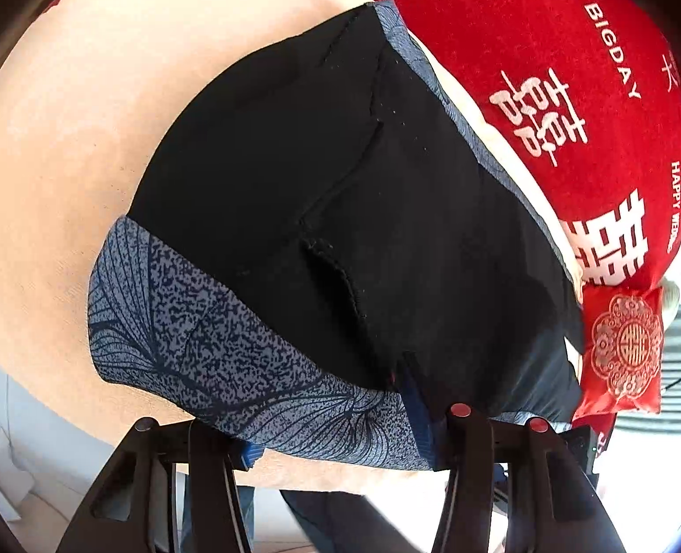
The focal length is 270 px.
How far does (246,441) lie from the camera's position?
2.71 inches

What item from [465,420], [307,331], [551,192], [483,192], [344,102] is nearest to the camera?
[465,420]

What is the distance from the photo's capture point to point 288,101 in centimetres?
10.3

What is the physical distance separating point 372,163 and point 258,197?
0.066m

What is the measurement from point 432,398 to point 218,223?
9.4cm

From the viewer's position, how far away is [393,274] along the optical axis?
142 mm

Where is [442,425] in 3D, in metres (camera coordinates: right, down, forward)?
(0.031, 0.045, 0.069)

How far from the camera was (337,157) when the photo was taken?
0.115 meters

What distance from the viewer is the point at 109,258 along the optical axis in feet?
0.207

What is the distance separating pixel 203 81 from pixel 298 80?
0.053 m

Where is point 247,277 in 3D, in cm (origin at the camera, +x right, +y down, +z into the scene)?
(-3.2, 0.0, 9.1)

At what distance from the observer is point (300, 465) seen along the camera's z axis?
15.0cm

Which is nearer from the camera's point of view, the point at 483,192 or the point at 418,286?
the point at 418,286

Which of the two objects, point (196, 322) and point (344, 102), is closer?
point (196, 322)

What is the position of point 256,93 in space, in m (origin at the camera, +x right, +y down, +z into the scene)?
(-0.036, -0.080, 0.095)

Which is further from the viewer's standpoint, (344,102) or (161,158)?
(344,102)

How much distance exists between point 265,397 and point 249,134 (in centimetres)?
9.5

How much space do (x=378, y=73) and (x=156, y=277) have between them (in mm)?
211

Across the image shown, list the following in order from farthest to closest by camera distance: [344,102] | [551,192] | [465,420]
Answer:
[551,192]
[344,102]
[465,420]

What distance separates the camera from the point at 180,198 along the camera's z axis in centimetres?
7.9

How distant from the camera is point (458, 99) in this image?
1.010 ft

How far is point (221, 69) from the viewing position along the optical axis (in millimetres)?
109
